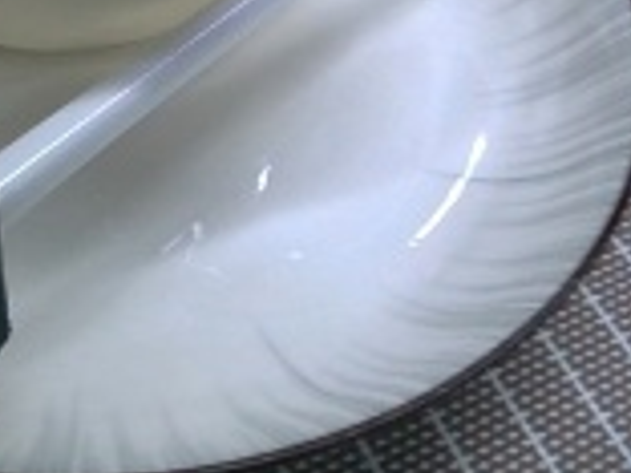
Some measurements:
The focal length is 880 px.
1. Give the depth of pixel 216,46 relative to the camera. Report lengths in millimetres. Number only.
152
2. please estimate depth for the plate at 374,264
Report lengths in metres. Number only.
0.139
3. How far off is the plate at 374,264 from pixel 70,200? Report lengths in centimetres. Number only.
4.9
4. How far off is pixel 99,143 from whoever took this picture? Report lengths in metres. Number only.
0.140
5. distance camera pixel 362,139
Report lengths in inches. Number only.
6.1
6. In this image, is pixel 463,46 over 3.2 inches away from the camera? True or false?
True
